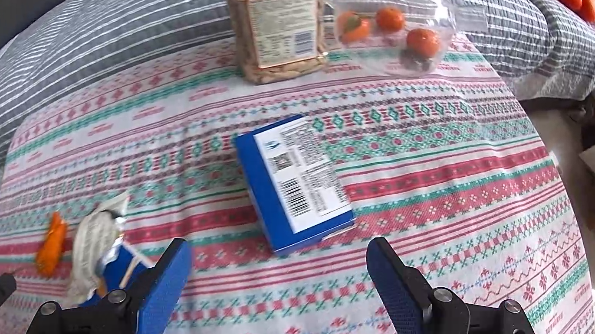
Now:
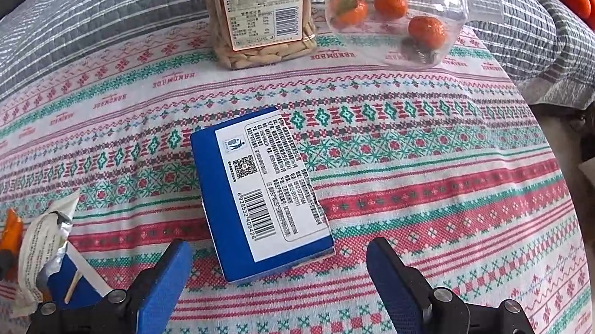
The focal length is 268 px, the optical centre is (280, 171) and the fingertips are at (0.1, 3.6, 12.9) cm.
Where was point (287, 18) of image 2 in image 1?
[304, 40]
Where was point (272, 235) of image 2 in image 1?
[308, 212]
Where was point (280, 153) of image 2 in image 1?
[308, 150]
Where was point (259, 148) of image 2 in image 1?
[292, 147]
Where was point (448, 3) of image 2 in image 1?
[438, 18]
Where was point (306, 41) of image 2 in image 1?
[320, 58]
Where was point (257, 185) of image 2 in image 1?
[293, 175]
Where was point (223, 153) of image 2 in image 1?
[264, 152]
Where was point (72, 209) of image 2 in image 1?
[123, 207]
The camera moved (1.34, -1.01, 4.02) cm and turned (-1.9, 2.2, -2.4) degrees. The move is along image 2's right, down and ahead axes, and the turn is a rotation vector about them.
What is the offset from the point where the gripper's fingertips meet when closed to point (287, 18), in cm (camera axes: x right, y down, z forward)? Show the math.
In image 1: (304, 40)
Lens distortion: too large to triangulate
Estimated depth ≈ 17.9 cm
Right of the camera ≈ 0.5 cm
Down from the camera ≈ -11.6 cm
Offset = (right, down, depth) - fingertips = (0.5, -11.6, 17.9) - (0.1, 3.6, 12.9) = (0.4, -15.2, 5.0) cm
If I closed now, would that point be between the fingertips? no
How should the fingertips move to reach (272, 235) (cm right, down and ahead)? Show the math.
In image 1: (308, 212)
Lens distortion: small
Corrected for the turn = (308, 212) rotated by (1.9, -2.2, 2.4) degrees = (296, 204)
Shift in y = 204 - 235 = -31 px
Pixels from centre = 204 - 171 = 33 px
Depth = (focal length * move down - pixels from centre * move ahead) / shift = (268 * (-1.01) - 33 * 4.02) / (-31) = (-270.68 - 132.66) / (-31) = -403.34 / (-31) = 13.0 cm
Right of the camera = (x - centre x) * depth / focal length = (272 - 280) * 13.0 / 268 = -0.4 cm
Down from the camera = (y - centre y) * depth / focal length = (235 - 171) * 13.0 / 268 = 3.1 cm
Offset = (right, down, depth) - fingertips = (-0.4, 3.1, 13.0) - (0.1, 3.6, 12.9) = (-0.5, -0.5, 0.1) cm
If I closed now, would that point be between the fingertips? yes
